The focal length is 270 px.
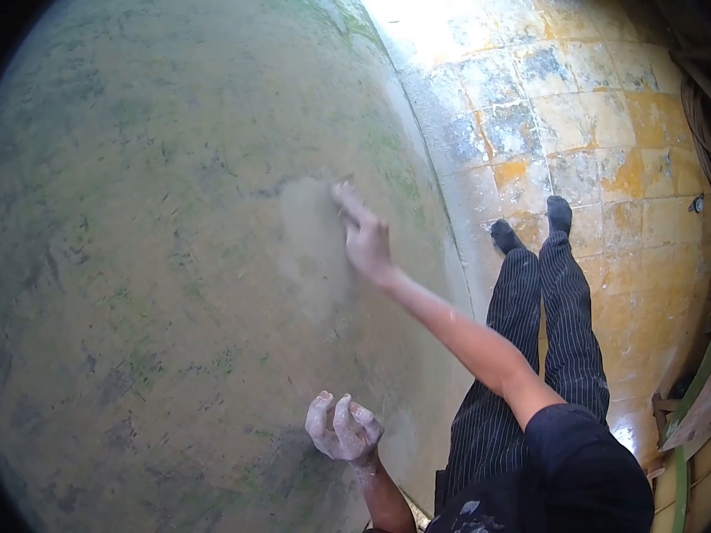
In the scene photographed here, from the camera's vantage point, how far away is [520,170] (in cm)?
77.5

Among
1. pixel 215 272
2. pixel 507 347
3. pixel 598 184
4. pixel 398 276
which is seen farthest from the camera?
pixel 598 184

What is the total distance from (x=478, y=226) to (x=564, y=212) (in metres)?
0.343

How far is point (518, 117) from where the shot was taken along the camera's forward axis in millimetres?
686

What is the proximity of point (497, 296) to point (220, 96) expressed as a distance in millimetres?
897

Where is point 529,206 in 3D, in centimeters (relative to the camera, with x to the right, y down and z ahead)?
(61.9, -22.3, 81.9)

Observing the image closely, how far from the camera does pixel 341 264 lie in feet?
1.318

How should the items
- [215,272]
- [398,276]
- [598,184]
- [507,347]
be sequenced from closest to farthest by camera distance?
1. [215,272]
2. [507,347]
3. [398,276]
4. [598,184]

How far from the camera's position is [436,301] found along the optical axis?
368 mm

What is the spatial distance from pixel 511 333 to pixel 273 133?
28.66 inches

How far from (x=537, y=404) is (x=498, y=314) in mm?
585

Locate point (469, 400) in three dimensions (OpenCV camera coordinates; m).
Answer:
(0.274, 0.324, 0.561)

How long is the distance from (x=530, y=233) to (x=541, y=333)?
402 millimetres

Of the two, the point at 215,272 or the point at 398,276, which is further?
the point at 398,276

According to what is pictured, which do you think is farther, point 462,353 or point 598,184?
point 598,184

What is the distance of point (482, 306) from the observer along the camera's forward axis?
108.3cm

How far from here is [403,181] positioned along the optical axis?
2.133 feet

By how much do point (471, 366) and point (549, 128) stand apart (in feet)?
2.704

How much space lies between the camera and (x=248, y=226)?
0.277m

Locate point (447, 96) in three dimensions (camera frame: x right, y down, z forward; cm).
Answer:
(30.3, -58.8, 76.3)

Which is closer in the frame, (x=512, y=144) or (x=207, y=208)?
(x=207, y=208)

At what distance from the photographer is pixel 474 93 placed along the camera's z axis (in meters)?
0.719

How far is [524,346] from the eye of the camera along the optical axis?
0.598 m
